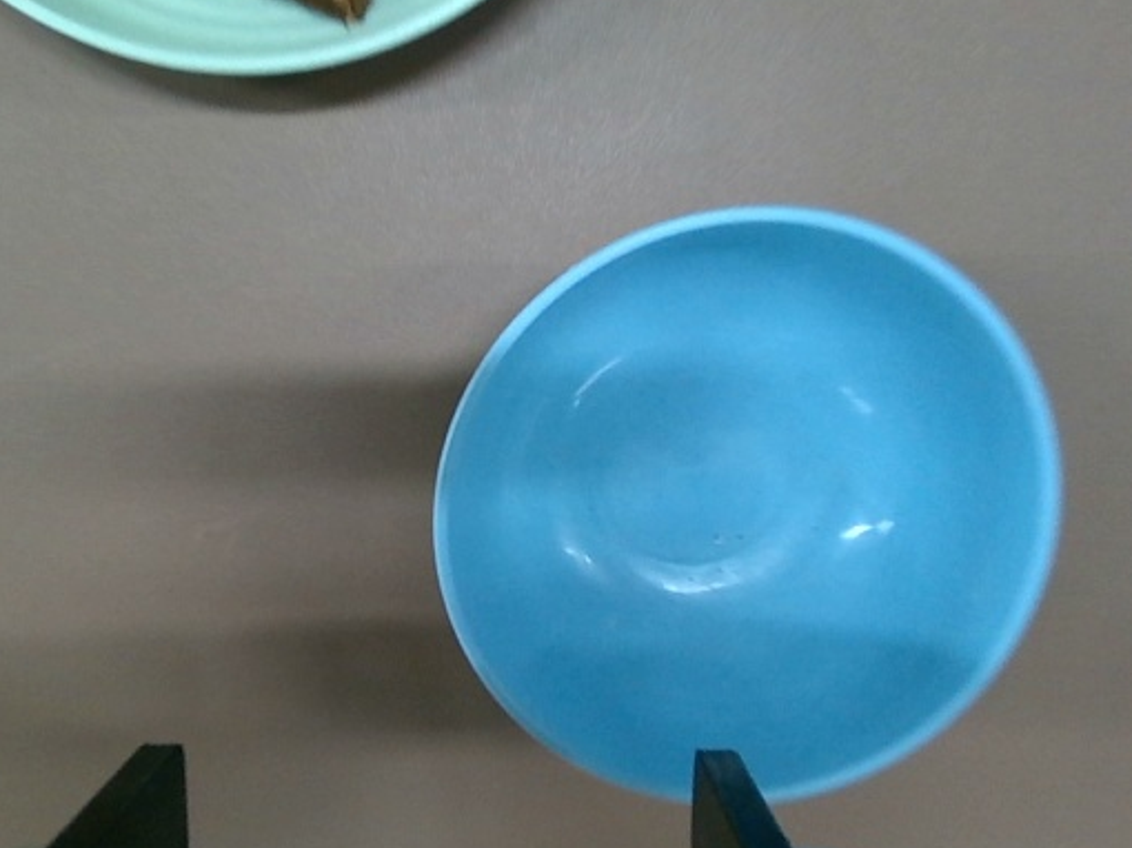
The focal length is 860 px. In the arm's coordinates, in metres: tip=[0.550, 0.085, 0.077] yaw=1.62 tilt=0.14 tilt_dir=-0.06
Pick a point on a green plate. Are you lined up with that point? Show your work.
Green plate: pixel (225, 12)
Spot straight below the gripper: (456, 665)
Error right in the image ≈ -0.053 m
Error up in the image ≈ 0.152 m
Image right, in the arm's axes = (cos(yaw), sin(yaw)) = (cos(1.62), sin(1.62)) = (-0.049, 0.999)
Image up, in the arm's axes = (-sin(yaw), cos(yaw)) = (-0.999, -0.049)
Move = error right × image right + error up × image up = -0.053 × (-0.049, 0.999) + 0.152 × (-0.999, -0.049) = (-0.149, -0.060) m
Goal = tip + move = (0.550, 0.085) + (-0.149, -0.060) = (0.401, 0.025) m
Distance to move = √((-0.149)² + (-0.060)²) = 0.161 m
Lined up (within 0.02 m)? 0.161 ≥ 0.02, so no
